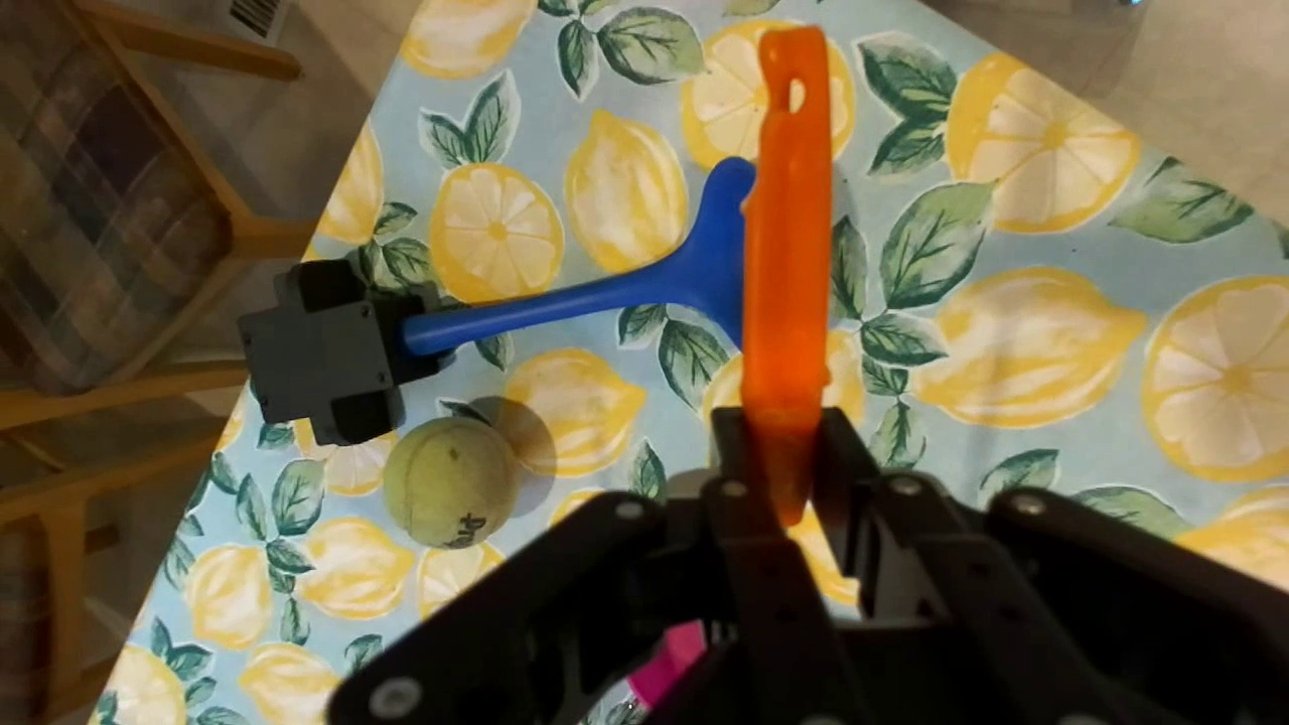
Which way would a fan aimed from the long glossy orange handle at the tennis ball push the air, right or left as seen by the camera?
left
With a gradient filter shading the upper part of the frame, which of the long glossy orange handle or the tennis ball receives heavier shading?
the long glossy orange handle
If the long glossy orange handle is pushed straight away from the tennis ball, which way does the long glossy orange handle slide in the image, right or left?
right
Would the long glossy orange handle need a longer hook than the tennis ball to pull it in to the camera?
no
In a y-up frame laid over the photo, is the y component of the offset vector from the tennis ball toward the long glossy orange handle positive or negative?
positive
